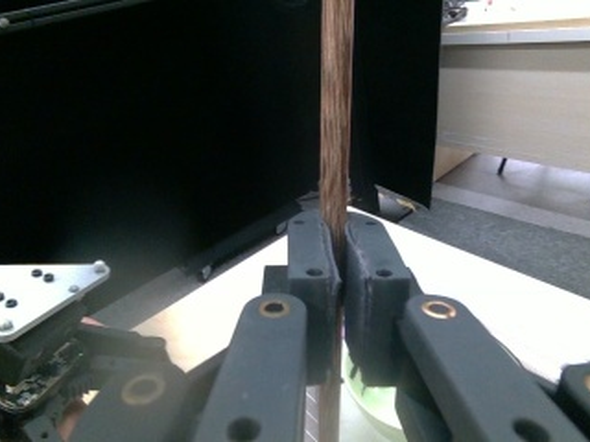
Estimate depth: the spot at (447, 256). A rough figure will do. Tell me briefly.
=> Approximately 0.5 metres.
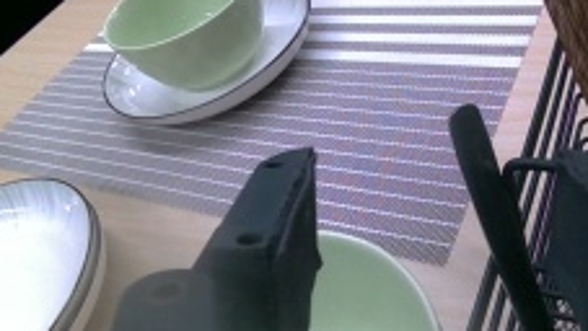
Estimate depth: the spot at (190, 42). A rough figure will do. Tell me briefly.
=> Approximately 0.4 metres.
